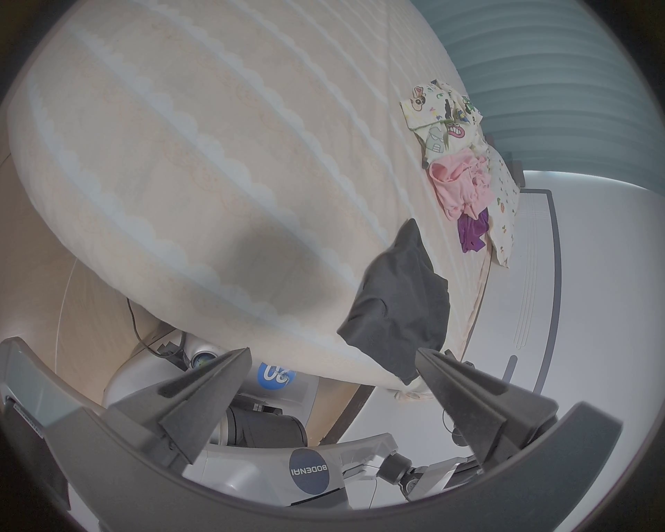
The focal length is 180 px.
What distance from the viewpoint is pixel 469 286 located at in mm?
613

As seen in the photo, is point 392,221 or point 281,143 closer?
point 281,143

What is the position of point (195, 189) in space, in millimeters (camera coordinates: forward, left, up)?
(104, 98, 55)

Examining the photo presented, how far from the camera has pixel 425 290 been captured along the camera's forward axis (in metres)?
0.27

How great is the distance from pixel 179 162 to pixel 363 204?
0.18 metres

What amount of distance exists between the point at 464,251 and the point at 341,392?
3.100 feet

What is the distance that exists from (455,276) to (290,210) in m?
0.51

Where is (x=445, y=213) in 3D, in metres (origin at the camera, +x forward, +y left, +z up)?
(0.364, -0.263, 0.122)

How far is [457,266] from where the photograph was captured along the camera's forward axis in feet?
1.53

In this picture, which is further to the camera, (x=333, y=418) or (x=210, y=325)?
(x=333, y=418)

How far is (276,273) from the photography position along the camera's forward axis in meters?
0.15

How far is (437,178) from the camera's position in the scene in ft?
0.94

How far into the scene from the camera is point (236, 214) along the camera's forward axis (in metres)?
0.12

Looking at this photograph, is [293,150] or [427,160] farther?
[427,160]

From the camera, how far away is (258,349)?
158mm

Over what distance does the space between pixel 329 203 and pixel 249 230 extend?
0.269 ft

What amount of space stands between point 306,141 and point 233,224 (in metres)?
0.10

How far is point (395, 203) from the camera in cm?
24.0

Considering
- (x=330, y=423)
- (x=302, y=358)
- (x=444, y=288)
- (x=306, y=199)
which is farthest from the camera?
(x=330, y=423)

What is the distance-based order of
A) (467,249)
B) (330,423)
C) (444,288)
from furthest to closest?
1. (330,423)
2. (467,249)
3. (444,288)

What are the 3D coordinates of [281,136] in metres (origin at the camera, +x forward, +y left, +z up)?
(0.134, 0.044, 0.114)

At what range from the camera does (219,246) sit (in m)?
0.12
